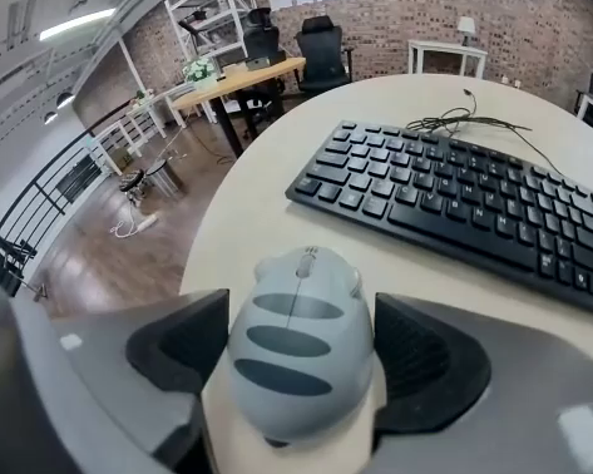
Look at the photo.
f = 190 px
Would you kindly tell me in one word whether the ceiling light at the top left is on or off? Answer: On
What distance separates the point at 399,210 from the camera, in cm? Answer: Maybe 11.8 cm.
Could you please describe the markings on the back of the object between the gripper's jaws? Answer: It has three dark grey oval stripes across its back.
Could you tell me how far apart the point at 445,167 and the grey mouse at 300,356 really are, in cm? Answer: That's roughly 16.3 cm.
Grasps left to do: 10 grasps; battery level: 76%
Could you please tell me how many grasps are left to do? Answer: 10 grasps
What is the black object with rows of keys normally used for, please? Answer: Typing on a computer
